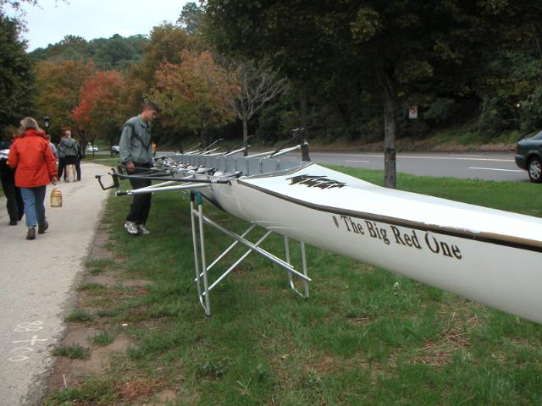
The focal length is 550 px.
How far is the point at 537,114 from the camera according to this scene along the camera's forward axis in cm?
2545

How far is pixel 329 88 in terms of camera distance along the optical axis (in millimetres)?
9734

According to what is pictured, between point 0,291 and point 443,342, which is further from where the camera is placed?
point 0,291

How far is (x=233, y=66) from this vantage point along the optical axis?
27.6 metres

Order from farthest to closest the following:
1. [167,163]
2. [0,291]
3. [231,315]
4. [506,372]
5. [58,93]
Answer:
[58,93] → [167,163] → [0,291] → [231,315] → [506,372]

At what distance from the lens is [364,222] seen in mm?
2512

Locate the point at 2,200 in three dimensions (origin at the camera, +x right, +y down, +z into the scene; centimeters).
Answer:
(-635, -5, 1295)

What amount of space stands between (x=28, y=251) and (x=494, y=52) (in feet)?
24.8

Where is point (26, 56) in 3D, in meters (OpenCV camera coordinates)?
(-12.45, -7.49, 27.94)

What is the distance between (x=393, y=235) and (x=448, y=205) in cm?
33

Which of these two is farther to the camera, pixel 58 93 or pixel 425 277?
pixel 58 93

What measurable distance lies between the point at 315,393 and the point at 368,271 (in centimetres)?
233

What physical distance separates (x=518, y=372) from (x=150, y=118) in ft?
18.8

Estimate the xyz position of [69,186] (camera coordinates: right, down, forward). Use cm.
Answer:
(-605, -50, 1644)

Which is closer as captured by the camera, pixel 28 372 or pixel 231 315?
pixel 28 372

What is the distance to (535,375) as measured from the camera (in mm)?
2941

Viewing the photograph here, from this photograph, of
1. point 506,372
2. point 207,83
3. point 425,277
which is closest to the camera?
point 425,277

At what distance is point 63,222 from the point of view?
29.9 feet

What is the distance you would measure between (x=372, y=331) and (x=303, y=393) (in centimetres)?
91

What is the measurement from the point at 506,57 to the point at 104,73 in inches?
1419

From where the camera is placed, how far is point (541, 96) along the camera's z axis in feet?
82.7

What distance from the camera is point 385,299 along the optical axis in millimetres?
4281

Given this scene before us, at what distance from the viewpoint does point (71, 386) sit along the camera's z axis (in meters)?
3.08
